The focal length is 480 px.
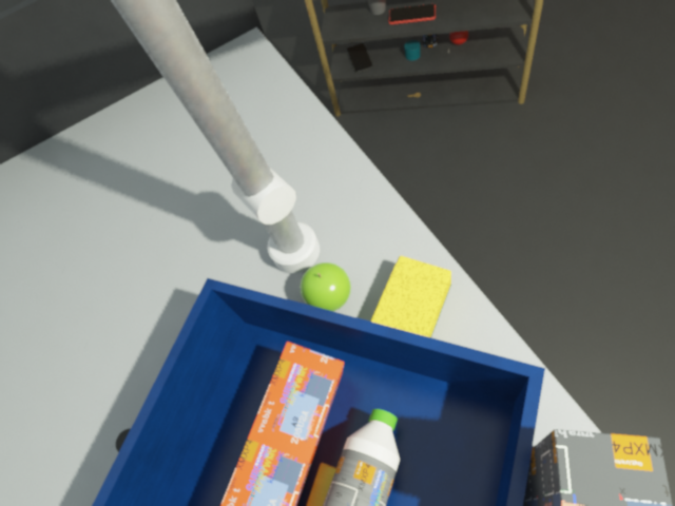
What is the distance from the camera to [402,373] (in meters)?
0.616

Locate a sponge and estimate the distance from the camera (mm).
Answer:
(413, 296), 624 mm

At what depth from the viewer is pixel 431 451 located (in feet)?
1.855

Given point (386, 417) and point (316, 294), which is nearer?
point (386, 417)

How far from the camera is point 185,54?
40.2 centimetres

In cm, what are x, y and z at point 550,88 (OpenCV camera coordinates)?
(79.2, -61.5, 179.1)

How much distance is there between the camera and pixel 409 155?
1.764 meters

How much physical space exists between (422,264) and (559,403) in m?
0.233

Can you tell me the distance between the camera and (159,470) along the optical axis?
0.573 meters

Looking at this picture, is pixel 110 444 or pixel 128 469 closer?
pixel 128 469

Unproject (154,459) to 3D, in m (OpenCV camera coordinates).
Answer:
(-0.213, 0.240, 0.558)

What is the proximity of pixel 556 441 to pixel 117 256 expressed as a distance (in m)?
0.705

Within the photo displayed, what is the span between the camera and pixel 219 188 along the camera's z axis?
0.835m

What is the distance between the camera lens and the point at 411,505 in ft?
1.780

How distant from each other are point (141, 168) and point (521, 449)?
0.779 meters

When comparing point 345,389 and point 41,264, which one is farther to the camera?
point 41,264

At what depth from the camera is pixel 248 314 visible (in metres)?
0.645

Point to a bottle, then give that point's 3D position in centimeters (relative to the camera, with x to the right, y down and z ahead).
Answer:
[366,465], at (3.0, 22.1, 49.9)

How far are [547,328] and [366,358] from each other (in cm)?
92.6
